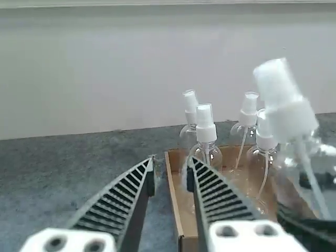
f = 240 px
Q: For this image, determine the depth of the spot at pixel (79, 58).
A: 41 centimeters
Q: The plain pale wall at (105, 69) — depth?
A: 43 centimeters
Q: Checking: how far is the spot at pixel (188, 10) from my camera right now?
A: 40 centimeters
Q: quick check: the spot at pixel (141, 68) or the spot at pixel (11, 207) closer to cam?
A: The spot at pixel (11, 207)
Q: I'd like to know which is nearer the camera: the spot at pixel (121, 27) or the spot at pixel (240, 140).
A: The spot at pixel (240, 140)
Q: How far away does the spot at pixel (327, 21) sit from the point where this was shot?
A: 44 centimeters
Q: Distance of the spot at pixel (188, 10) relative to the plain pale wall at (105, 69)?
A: 18 centimeters
